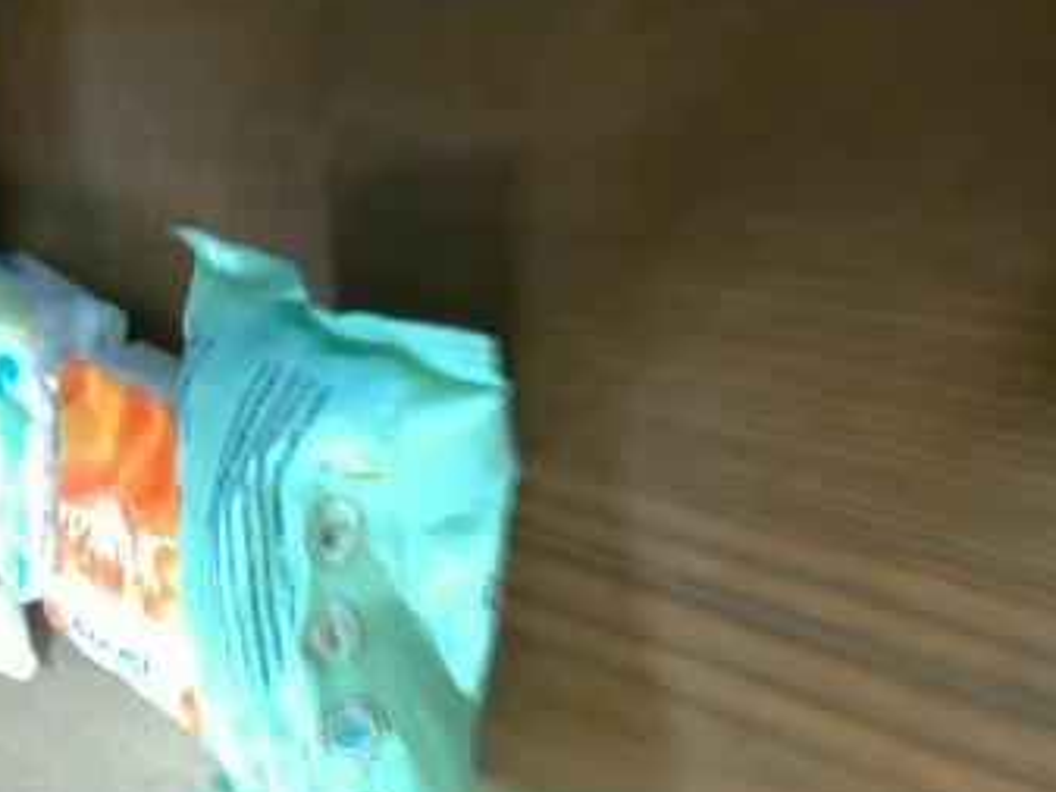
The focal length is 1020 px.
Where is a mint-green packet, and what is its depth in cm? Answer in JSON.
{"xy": [352, 468], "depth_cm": 16.3}
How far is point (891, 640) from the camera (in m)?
0.161
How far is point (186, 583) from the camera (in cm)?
18.5
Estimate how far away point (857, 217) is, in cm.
14.8
